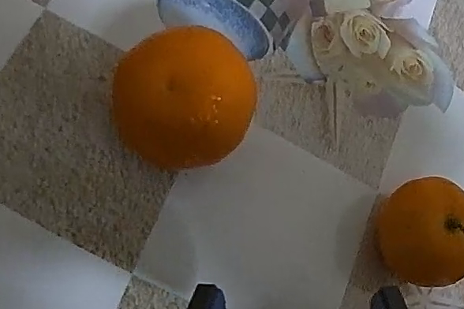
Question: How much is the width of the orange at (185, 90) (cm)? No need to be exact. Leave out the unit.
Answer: 4

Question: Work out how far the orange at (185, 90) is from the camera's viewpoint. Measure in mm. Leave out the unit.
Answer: 117

